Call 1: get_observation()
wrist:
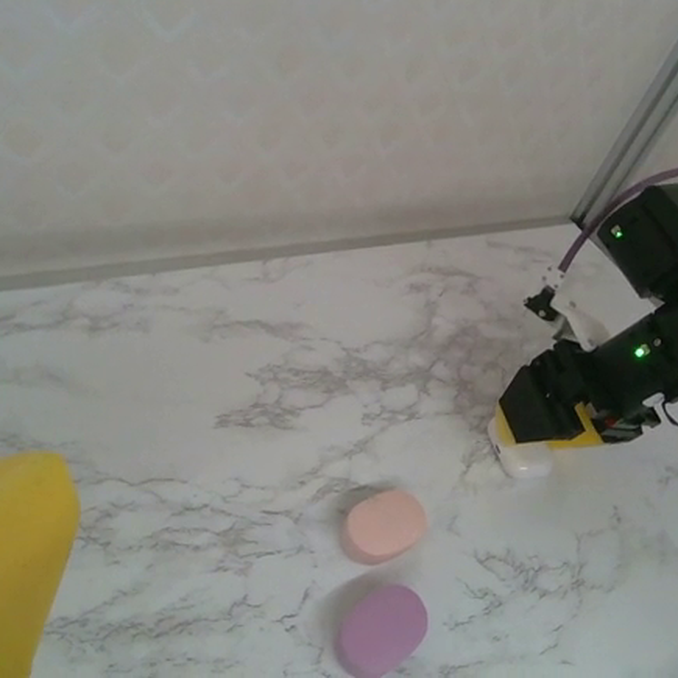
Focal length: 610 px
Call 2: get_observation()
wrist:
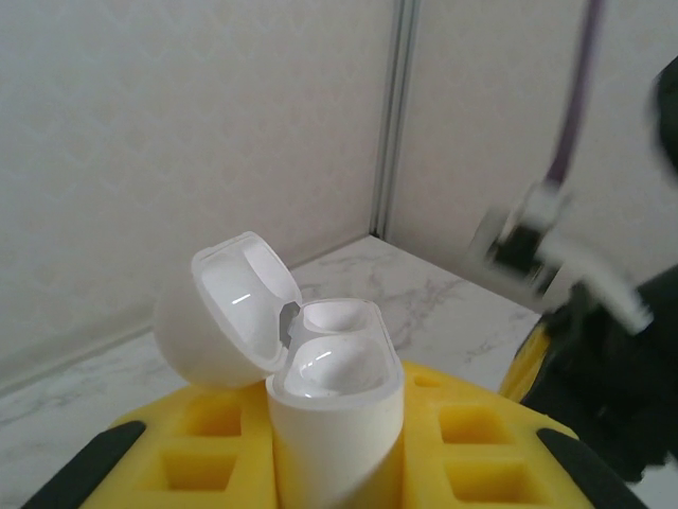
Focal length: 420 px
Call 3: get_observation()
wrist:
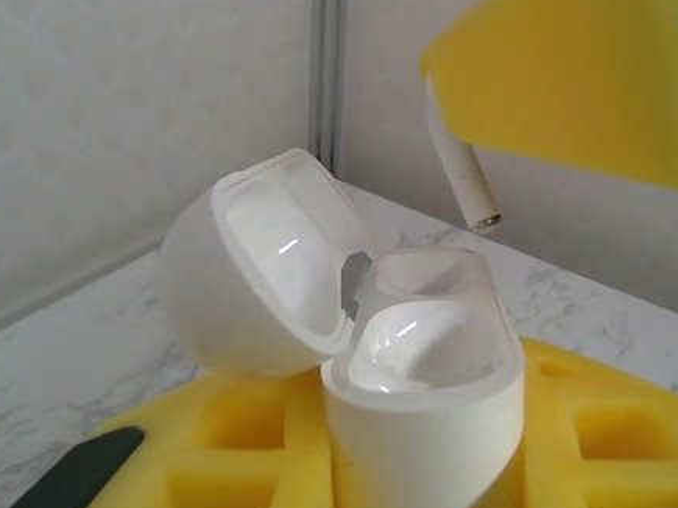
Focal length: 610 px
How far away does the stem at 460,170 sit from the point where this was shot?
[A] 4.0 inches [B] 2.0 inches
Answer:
[A]
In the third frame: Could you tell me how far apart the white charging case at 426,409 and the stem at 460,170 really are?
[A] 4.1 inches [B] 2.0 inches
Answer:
[B]
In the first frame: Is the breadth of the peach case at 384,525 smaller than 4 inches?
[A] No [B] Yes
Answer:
[B]
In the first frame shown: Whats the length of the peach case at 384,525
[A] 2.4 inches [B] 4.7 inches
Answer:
[A]
